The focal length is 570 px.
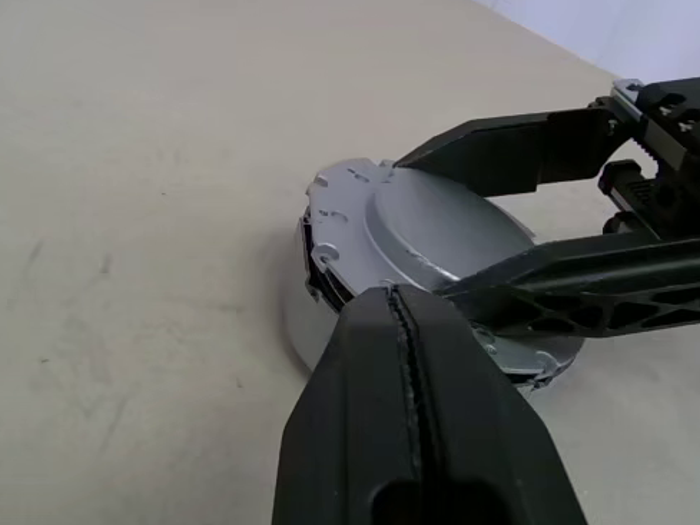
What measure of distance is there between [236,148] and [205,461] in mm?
154

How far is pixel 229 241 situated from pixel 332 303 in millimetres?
68

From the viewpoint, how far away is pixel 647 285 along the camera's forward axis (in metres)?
0.131

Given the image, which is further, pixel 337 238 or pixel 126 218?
pixel 126 218

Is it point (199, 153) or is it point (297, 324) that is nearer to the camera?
point (297, 324)

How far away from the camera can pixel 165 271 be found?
178 mm

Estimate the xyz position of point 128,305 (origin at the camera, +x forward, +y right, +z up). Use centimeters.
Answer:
(16.3, -6.5, -1.3)

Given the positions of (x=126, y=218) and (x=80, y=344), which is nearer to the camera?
(x=80, y=344)

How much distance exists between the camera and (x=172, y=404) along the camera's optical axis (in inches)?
5.62

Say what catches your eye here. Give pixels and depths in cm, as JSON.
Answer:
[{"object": "motor housing", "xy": [298, 334], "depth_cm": 16.2}]

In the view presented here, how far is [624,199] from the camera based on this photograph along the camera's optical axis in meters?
0.178

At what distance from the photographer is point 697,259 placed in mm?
133

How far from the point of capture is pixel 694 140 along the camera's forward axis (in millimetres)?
142

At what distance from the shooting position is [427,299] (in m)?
0.089

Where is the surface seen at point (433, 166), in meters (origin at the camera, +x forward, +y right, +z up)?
(0.182, 0.027, 0.031)

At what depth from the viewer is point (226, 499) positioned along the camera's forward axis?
0.128 meters

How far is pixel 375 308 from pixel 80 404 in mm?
90

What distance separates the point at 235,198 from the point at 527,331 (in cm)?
12.7
